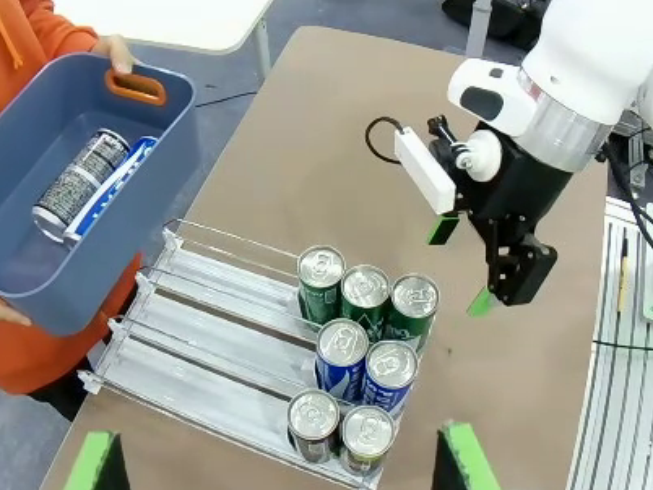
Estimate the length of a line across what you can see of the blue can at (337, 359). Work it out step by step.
Physical size: about 4.8 cm
Edges: (316, 356), (365, 363)
Size in the image = sqrt((365 - 316)^2 + (363 - 356)^2) = 49 px
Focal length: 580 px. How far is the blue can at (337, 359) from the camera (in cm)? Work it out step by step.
Distance = focal length * physical size / size in the image = 580 * 4.8 / 49 = 56.8 cm
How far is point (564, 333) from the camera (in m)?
0.705
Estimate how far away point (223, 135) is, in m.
2.172
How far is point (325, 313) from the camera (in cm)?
66.7
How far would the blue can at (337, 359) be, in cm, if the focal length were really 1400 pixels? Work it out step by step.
Distance = focal length * physical size / size in the image = 1400 * 4.8 / 49 = 137.1 cm
